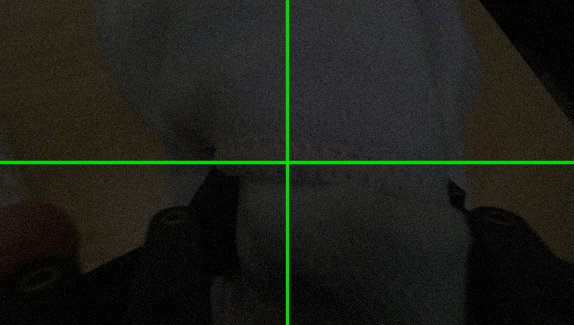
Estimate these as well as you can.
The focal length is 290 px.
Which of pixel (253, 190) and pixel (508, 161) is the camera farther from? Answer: pixel (508, 161)
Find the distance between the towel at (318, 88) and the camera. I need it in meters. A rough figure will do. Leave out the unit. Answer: 0.06
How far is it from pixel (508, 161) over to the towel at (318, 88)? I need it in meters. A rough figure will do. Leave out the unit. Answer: 0.30
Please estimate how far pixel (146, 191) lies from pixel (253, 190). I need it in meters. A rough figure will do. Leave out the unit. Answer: 0.16
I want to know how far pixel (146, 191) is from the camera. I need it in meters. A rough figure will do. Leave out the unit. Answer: 0.20
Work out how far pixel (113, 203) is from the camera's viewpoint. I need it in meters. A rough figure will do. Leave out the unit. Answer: 0.19
